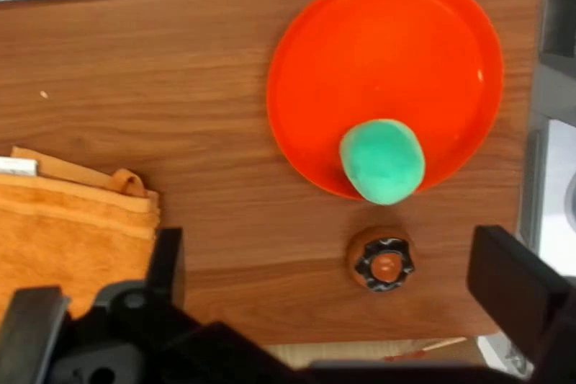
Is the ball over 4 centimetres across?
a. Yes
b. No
a
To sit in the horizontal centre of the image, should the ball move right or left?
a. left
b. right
a
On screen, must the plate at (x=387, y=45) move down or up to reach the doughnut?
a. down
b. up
a
